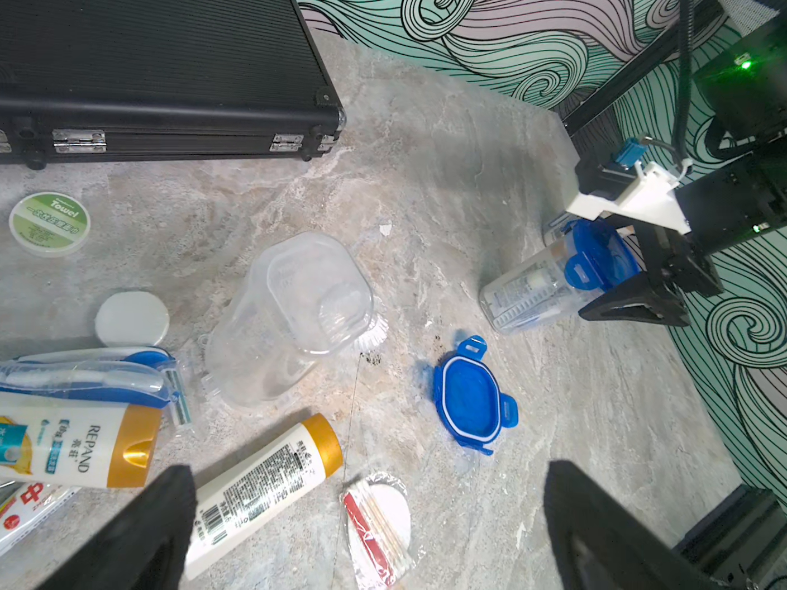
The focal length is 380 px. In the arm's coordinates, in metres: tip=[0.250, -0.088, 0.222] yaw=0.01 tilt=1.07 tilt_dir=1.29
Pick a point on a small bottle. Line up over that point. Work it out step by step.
Small bottle: at (263, 477)
Spot straight below the gripper: (227, 488)
Gap right in the image: about 0.023 m
Gap up in the image: about 0.007 m
Image right, in the arm's axes = (cos(yaw), sin(yaw)) = (cos(0.01), sin(0.01)) = (1.000, 0.010)
Image up, in the arm's axes = (-sin(yaw), cos(yaw)) = (-0.010, 1.000)
Move = gap right * image right + gap up * image up = 0.023 * (1.000, 0.010) + 0.007 * (-0.010, 1.000) = (0.023, 0.007) m
Target = tip + move = (0.250, -0.088) + (0.023, 0.007) = (0.273, -0.081) m
Distance to move = sqrt(0.023^2 + 0.007^2) = 0.024 m
Already lined up (within 0.02 m)? 0.024 >= 0.02, so no
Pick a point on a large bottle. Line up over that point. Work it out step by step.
Large bottle: at (14, 441)
Spot straight below the gripper: (227, 488)
Gap right in the image: about -0.115 m
Gap up in the image: about 0.019 m
Image right, in the arm's axes = (cos(yaw), sin(yaw)) = (cos(0.01), sin(0.01)) = (1.000, 0.010)
Image up, in the arm's axes = (-sin(yaw), cos(yaw)) = (-0.010, 1.000)
Move = gap right * image right + gap up * image up = -0.115 * (1.000, 0.010) + 0.019 * (-0.010, 1.000) = (-0.115, 0.018) m
Target = tip + move = (0.250, -0.088) + (-0.115, 0.018) = (0.135, -0.070) m
Distance to move = sqrt((-0.115)^2 + 0.018^2) = 0.116 m
Already lined up (within 0.02 m)? 0.116 >= 0.02, so no
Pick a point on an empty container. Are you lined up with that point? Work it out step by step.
Empty container: at (291, 314)
Spot straight below the gripper: (227, 488)
Gap right in the image: about 0.000 m
Gap up in the image: about 0.073 m
Image right, in the arm's axes = (cos(yaw), sin(yaw)) = (cos(0.01), sin(0.01)) = (1.000, 0.010)
Image up, in the arm's axes = (-sin(yaw), cos(yaw)) = (-0.010, 1.000)
Move = gap right * image right + gap up * image up = 0.000 * (1.000, 0.010) + 0.073 * (-0.010, 1.000) = (-0.001, 0.073) m
Target = tip + move = (0.250, -0.088) + (-0.001, 0.073) = (0.249, -0.015) m
Distance to move = sqrt((-0.001)^2 + 0.073^2) = 0.073 m
Lined up (within 0.02 m)? 0.073 >= 0.02, so no
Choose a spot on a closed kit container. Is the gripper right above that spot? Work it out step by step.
Closed kit container: at (529, 288)
Spot straight below the gripper: (227, 488)
Gap right in the image: about 0.273 m
Gap up in the image: about 0.176 m
Image right, in the arm's axes = (cos(yaw), sin(yaw)) = (cos(0.01), sin(0.01)) = (1.000, 0.010)
Image up, in the arm's axes = (-sin(yaw), cos(yaw)) = (-0.010, 1.000)
Move = gap right * image right + gap up * image up = 0.273 * (1.000, 0.010) + 0.176 * (-0.010, 1.000) = (0.271, 0.179) m
Target = tip + move = (0.250, -0.088) + (0.271, 0.179) = (0.521, 0.091) m
Distance to move = sqrt(0.271^2 + 0.179^2) = 0.325 m
Lined up (within 0.02 m)? 0.325 >= 0.02, so no
